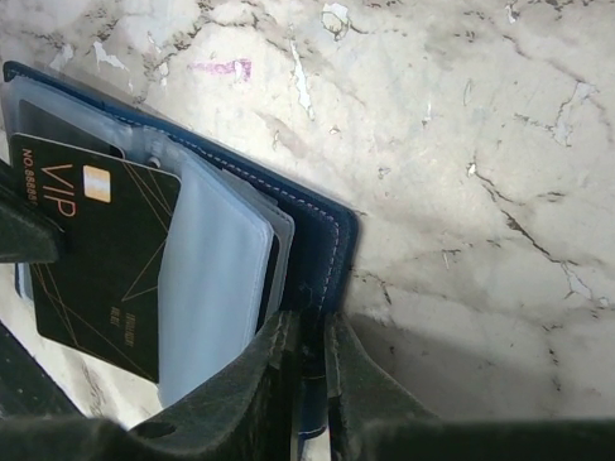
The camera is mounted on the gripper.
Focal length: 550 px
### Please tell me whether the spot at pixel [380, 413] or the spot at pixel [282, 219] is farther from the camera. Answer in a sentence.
The farther one is the spot at pixel [282, 219].

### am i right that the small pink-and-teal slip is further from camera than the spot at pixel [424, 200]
I can't find the small pink-and-teal slip in this picture.

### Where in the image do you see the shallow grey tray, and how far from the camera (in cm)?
This photo doesn't show any shallow grey tray.

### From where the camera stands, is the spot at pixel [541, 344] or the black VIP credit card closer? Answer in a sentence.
The spot at pixel [541, 344] is closer.

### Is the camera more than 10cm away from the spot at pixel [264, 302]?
yes

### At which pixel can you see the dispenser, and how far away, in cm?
I can't find the dispenser in this picture.

